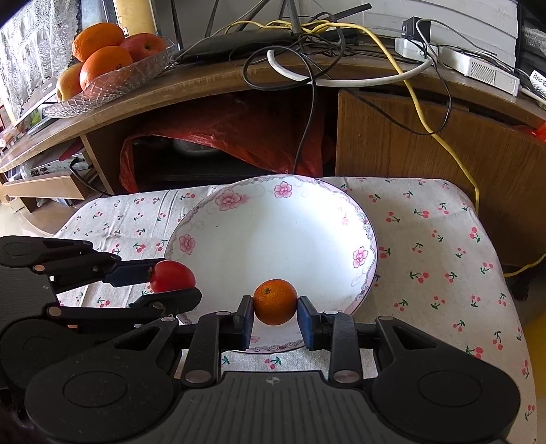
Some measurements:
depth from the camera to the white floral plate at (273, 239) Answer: 0.244m.
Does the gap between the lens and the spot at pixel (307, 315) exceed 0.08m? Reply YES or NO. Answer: YES.
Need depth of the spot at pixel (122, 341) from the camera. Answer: 0.068m.
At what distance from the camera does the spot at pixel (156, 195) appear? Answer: 0.313m.
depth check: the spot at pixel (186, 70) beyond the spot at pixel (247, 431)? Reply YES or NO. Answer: YES.
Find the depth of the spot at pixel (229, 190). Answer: 0.263m.
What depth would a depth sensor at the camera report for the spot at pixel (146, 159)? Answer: 0.403m.
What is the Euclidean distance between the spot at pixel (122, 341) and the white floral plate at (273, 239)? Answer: 0.186m.
